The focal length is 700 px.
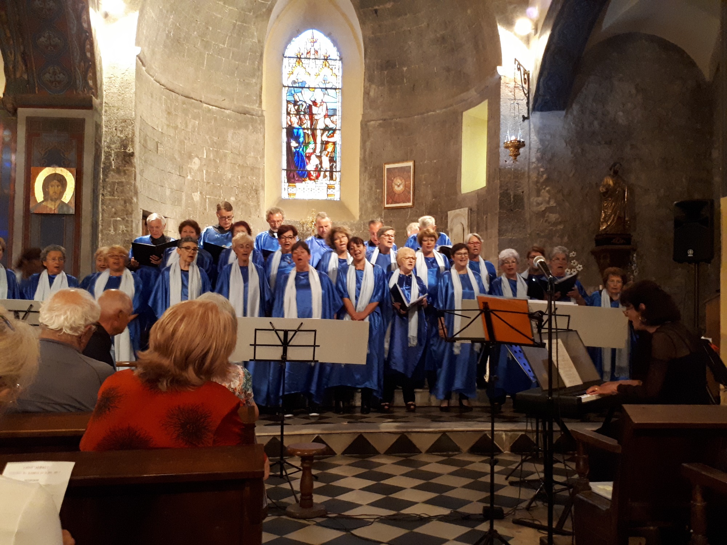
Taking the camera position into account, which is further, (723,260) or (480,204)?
(480,204)

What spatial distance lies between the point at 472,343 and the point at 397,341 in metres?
0.76

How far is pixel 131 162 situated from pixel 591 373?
28.3 ft

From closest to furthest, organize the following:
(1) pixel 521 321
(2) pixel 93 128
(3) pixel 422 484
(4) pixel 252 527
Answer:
(4) pixel 252 527 → (1) pixel 521 321 → (3) pixel 422 484 → (2) pixel 93 128

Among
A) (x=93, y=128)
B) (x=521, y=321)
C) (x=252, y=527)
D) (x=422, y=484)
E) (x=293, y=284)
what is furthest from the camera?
(x=93, y=128)

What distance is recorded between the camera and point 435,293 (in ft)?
24.7

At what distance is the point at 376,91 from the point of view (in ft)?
47.0

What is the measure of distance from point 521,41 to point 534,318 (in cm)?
863

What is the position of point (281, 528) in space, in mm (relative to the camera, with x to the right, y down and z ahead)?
(-489, 1523, 4172)

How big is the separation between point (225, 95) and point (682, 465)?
491 inches

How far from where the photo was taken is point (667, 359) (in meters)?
3.66

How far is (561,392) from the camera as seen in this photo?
4508 mm

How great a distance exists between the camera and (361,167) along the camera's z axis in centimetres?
1452

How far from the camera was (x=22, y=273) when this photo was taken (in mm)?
7711

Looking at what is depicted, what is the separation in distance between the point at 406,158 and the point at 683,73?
511 centimetres

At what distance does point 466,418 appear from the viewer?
22.1 ft

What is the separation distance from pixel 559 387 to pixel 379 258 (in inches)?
165

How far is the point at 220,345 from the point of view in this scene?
91.1 inches

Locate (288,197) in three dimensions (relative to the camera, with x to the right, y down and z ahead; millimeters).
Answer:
(-1566, -1574, 14664)

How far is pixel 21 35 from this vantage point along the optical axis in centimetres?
1030

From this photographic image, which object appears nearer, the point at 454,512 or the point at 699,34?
the point at 454,512

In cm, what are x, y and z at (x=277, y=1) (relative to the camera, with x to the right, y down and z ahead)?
(-170, -537, 1393)

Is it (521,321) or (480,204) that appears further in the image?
(480,204)
